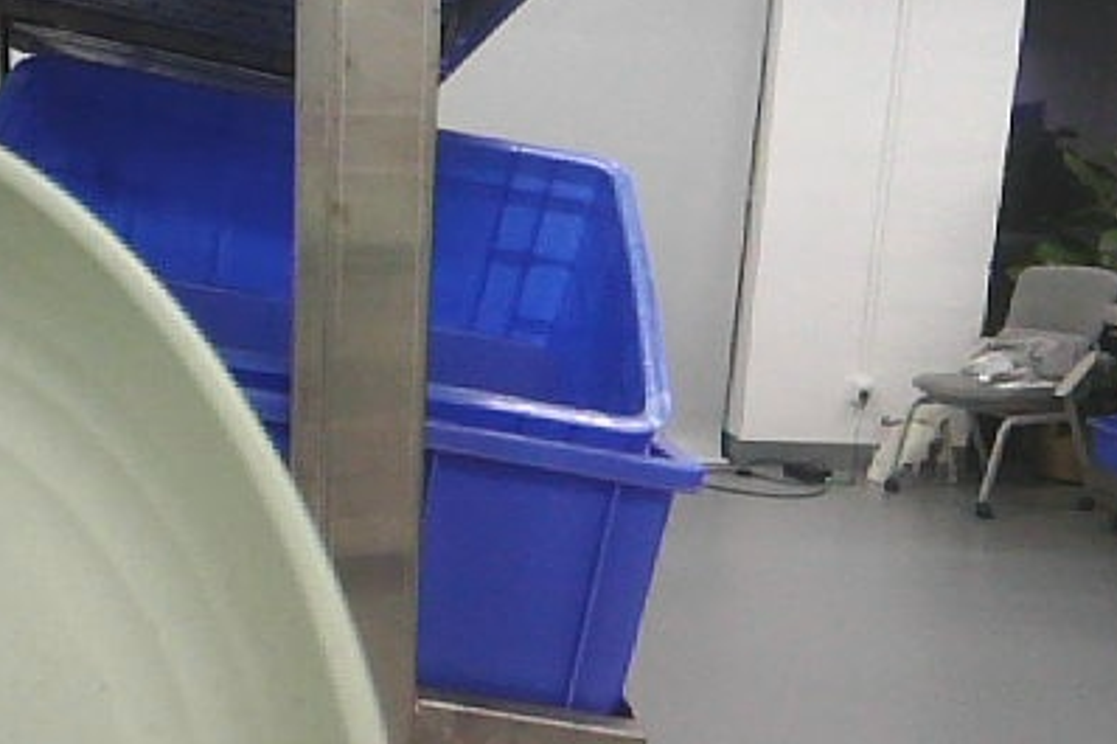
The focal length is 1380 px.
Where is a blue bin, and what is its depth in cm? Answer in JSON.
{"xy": [543, 529], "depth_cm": 72.0}
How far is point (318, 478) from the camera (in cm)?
64.2
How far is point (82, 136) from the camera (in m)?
0.950
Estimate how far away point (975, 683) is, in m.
2.808
